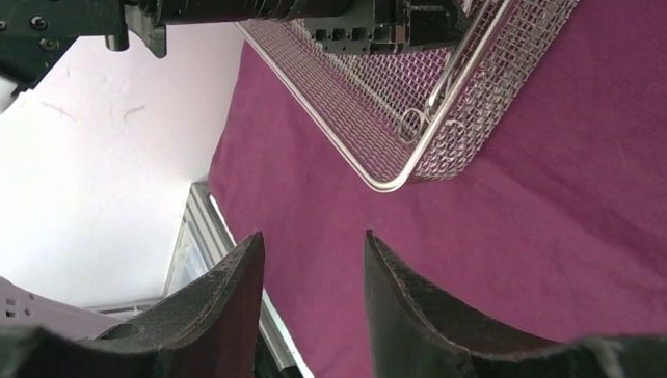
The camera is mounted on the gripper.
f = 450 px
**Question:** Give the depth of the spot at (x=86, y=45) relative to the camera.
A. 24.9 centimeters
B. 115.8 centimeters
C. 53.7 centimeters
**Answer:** C

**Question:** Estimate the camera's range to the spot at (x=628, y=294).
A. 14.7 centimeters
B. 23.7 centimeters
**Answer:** B

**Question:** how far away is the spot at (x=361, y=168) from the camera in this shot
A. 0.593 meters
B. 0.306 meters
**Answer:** B

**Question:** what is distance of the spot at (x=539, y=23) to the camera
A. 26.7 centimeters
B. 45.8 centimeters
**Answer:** A

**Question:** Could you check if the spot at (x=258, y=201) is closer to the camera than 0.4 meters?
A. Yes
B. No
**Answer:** B

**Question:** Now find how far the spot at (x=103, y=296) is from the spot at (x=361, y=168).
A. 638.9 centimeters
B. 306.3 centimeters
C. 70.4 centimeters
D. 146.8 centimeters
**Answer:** C

